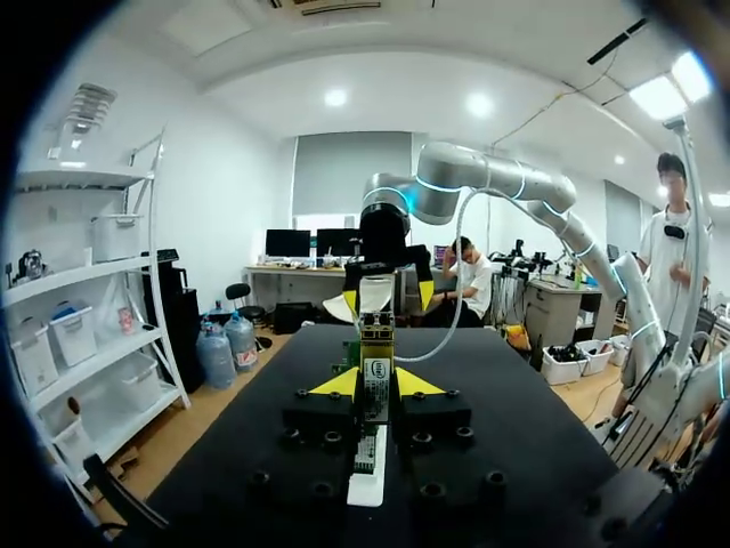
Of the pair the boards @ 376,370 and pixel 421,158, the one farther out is pixel 421,158.
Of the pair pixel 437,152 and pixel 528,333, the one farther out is pixel 528,333.
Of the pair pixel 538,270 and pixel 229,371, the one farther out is pixel 538,270.
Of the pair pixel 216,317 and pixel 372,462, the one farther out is pixel 216,317.
